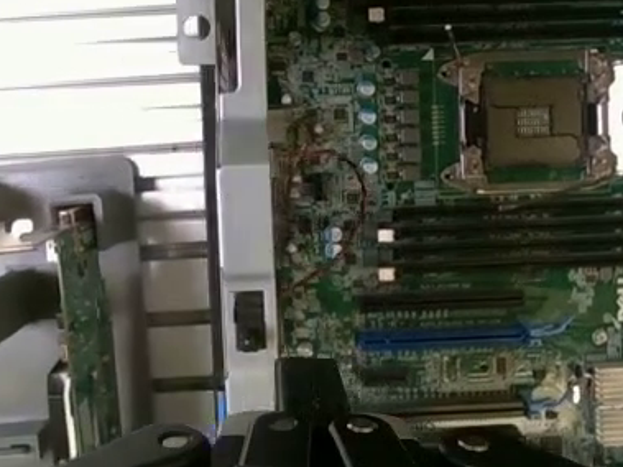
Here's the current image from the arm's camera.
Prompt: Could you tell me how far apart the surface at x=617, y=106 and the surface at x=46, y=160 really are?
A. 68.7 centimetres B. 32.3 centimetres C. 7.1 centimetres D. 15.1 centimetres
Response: B. 32.3 centimetres

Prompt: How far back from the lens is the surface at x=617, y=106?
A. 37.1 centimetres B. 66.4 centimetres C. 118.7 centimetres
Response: A. 37.1 centimetres

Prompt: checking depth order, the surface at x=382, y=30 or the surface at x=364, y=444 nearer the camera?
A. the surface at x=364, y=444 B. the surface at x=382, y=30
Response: A. the surface at x=364, y=444

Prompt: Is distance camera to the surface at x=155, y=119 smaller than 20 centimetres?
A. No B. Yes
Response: A. No

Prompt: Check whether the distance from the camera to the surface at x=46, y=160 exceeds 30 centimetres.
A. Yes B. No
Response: A. Yes

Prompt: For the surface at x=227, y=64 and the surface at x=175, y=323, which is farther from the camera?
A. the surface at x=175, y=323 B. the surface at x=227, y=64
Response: A. the surface at x=175, y=323

